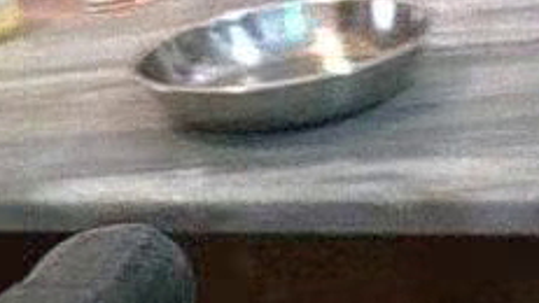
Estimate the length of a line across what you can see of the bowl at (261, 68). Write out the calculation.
Physical size ≈ 13.0 cm
Endpoints: (148, 88), (422, 42)
Apparent size = √((422 − 148)² + (88 − 42)²) = 278 px
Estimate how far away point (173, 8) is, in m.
0.712
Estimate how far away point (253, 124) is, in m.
0.435
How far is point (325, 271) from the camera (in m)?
0.425
